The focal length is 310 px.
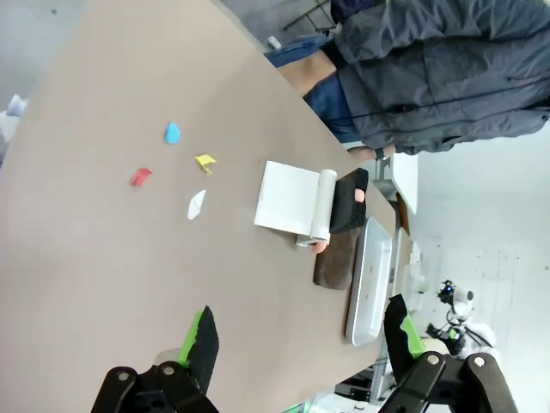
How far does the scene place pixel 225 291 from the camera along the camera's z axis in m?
0.409

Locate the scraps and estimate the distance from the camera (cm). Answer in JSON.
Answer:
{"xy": [204, 161], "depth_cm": 37.4}

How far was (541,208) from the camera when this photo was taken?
8.454ft

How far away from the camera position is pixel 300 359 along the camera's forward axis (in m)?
0.579

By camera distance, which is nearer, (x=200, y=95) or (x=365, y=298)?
(x=200, y=95)

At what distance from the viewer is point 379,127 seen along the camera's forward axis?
72.9 centimetres

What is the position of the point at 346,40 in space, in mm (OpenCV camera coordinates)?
(147, -350, 566)

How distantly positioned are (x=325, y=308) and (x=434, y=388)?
1.991ft

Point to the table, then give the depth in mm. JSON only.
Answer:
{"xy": [85, 249], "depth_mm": 252}

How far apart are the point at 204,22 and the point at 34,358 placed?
0.435 m

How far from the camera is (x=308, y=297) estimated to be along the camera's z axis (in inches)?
23.50

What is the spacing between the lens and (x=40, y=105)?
8.17 inches

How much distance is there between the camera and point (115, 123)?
27.4 centimetres

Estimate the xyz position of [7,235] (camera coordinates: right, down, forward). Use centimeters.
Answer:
(-22.1, 2.0, 18.9)

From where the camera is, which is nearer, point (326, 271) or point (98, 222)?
point (98, 222)

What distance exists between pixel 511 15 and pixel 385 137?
45.6 cm

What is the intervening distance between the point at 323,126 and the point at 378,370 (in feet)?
5.867

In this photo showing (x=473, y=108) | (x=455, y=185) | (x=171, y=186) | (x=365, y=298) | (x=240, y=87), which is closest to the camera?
(x=171, y=186)

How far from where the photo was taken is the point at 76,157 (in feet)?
0.794
